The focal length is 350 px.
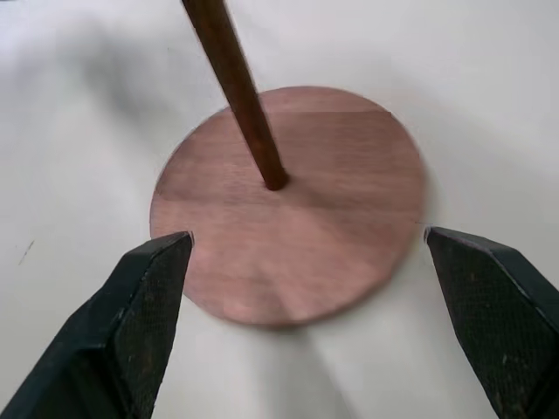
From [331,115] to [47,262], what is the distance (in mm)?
198

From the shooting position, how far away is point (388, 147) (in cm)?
17.7

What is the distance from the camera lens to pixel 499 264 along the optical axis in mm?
69

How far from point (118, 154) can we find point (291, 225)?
0.17 m

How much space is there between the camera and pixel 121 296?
63mm

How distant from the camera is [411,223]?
153 millimetres

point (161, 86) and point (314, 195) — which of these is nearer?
point (314, 195)

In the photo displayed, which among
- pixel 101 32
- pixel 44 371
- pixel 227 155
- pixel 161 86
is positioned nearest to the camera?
pixel 44 371

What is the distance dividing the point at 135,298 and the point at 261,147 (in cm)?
9.8

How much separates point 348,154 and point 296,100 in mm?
57

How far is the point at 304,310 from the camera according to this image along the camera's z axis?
0.473 feet

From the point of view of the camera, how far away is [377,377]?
13.6 cm

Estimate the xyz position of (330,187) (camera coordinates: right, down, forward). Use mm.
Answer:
(27, -11, 170)

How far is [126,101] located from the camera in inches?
11.62

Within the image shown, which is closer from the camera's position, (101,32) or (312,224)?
(312,224)

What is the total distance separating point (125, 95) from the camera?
0.30 metres

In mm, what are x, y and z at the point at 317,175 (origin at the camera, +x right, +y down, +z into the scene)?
(22, -17, 176)

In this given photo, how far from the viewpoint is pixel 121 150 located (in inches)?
10.26

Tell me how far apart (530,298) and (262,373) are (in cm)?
11.3

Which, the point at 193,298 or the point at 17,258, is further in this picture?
the point at 17,258

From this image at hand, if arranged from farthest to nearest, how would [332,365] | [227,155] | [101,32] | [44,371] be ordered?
[101,32], [227,155], [332,365], [44,371]

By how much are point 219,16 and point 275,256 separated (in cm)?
9.8

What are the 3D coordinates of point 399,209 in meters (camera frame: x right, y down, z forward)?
(0.057, 0.000, 0.157)
